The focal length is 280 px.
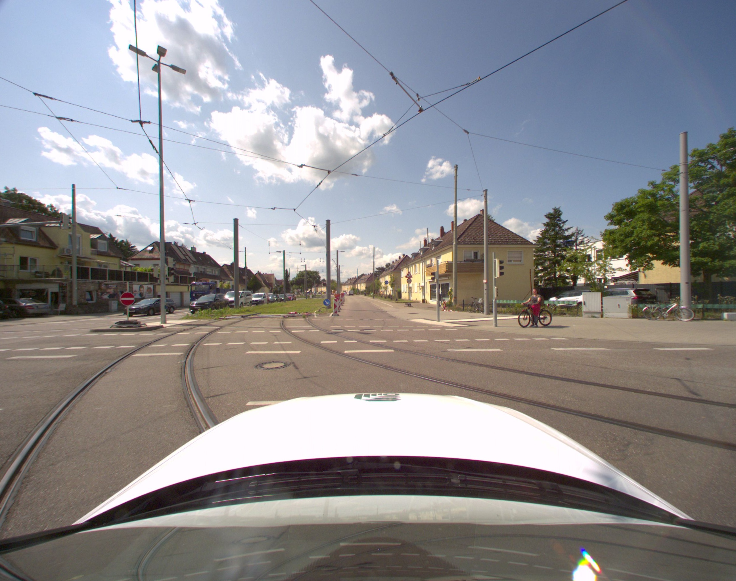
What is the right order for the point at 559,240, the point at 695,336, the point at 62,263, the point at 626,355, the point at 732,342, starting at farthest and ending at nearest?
the point at 559,240
the point at 62,263
the point at 695,336
the point at 732,342
the point at 626,355

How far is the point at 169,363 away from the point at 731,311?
2292cm

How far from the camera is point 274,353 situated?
6899mm

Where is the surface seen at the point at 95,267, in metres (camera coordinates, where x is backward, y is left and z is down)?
(-31.81, 32.04, -2.39)

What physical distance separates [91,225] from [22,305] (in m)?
18.5

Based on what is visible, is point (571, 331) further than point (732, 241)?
No

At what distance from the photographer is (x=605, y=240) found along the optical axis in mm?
15539

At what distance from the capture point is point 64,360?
6.43 meters

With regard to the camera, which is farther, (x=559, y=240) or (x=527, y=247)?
(x=559, y=240)

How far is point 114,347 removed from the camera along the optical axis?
8.00 meters

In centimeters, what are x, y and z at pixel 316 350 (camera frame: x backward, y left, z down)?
(-732, 152, 162)

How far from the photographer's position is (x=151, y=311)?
23178 mm

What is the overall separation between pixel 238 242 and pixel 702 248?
32.0m

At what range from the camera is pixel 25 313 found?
20667 millimetres

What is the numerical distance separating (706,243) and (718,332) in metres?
7.17

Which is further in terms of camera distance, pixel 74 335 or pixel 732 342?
pixel 74 335

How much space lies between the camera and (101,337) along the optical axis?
33.4ft

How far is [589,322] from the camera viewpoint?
13.1 meters

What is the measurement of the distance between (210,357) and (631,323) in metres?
16.7

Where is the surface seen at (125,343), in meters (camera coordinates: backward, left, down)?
(-8.75, 7.86, 1.71)

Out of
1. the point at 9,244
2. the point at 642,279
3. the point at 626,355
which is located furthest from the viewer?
the point at 9,244

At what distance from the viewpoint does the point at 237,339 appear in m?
9.36

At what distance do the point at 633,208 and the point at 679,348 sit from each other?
13460mm
